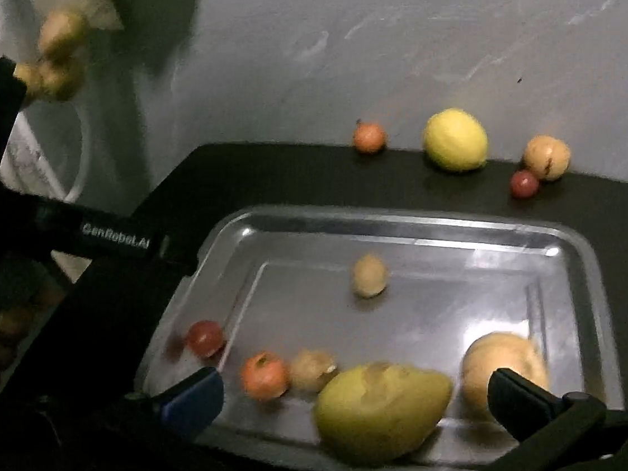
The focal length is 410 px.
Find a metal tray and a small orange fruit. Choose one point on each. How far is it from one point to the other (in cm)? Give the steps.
Metal tray: pixel (584, 275), depth: about 25.5 cm
Small orange fruit: pixel (369, 138), depth: about 40.4 cm
Offset across the image: about 20.0 cm
Depth offset = 40.4 - 25.5 = 14.9 cm
Total distance = sqrt(offset across the image^2 + depth offset^2) = sqrt(20.0^2 + 14.9^2) = 24.9 cm
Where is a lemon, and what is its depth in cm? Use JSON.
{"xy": [456, 139], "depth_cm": 34.0}
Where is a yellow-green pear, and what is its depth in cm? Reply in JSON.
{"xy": [380, 415], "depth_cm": 18.4}
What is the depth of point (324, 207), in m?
0.33
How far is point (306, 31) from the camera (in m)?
0.36
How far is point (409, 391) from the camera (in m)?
0.19
